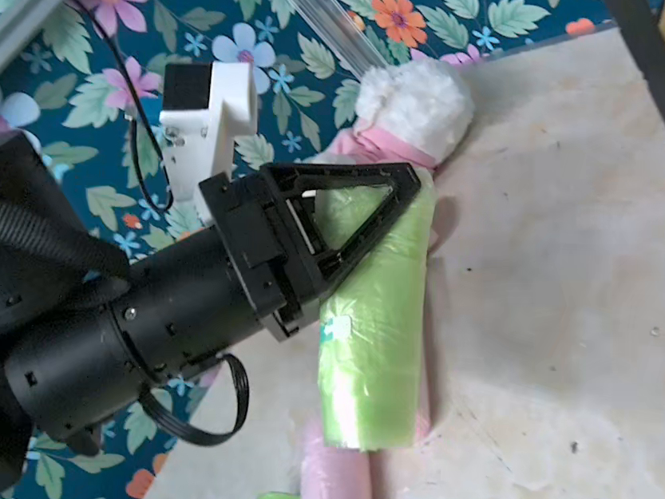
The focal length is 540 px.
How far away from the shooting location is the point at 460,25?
2.174 ft

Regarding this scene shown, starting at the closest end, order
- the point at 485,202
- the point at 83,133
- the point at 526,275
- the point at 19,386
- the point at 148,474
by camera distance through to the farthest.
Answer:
1. the point at 19,386
2. the point at 526,275
3. the point at 485,202
4. the point at 83,133
5. the point at 148,474

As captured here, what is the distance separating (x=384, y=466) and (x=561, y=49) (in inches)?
16.31

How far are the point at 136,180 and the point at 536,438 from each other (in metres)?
0.556

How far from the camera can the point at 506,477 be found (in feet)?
1.077

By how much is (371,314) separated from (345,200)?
4.9 centimetres

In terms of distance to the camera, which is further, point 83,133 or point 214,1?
point 214,1

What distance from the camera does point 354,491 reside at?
0.370 meters

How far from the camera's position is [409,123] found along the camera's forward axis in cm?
50.9

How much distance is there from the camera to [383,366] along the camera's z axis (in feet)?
0.772

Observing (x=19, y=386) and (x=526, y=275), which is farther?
(x=526, y=275)

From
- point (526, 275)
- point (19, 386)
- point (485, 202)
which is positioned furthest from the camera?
point (485, 202)

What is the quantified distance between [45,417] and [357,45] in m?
0.678

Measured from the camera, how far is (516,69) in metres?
0.568

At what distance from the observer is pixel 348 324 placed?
0.771 feet

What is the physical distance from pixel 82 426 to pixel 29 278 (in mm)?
66

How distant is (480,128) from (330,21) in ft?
1.070

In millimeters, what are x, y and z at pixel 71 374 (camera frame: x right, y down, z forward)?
(-104, 47, 229)

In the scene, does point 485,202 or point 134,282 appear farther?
point 485,202

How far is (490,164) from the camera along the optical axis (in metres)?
0.515

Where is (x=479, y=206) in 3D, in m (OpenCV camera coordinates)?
(0.141, -0.038, 0.494)

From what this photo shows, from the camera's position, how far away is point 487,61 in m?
0.677

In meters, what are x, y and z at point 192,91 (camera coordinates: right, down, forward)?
(-0.067, -0.073, 0.271)
